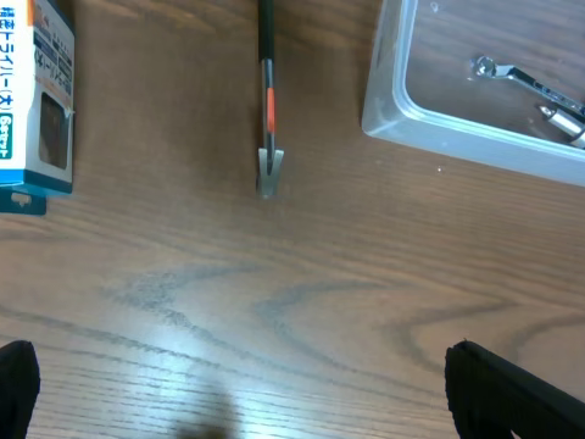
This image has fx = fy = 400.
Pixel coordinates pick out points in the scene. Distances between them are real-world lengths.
Tell me the distance between the point at (467,266) and the point at (300,50). No need to be exact. Answer in a sentence. -> A straight line from the point at (467,266) to the point at (300,50) would be 23 cm long.
the depth at the point at (78,172)? No need to be exact. Answer in a sentence. -> The point at (78,172) has a depth from the camera of 29 cm.
How far off is the point at (300,50) from whoever took this picture? No need to be exact. Answer in a sentence. -> The image puts the point at (300,50) at a depth of 33 cm.
Based on this photo, what's the distance between the point at (77,329) and the point at (384,129)? No need to be exact. Answer in a sentence. -> As the crow flies, the point at (77,329) to the point at (384,129) is 28 cm.
From the camera's viewpoint, is the point at (90,349) closer in than the point at (467,266)? -> yes
depth of the point at (77,329)
No need to be exact. Answer in a sentence. -> The depth of the point at (77,329) is 29 cm.
Work out how far the point at (384,129) is from the camera's viewpoint. No need to be exact. Answer in a sentence. -> The point at (384,129) has a depth from the camera of 30 cm.
The point at (178,142) is how far from the camera? No need to be exact. Answer in a sentence. -> The estimated depth of the point at (178,142) from the camera is 31 cm.
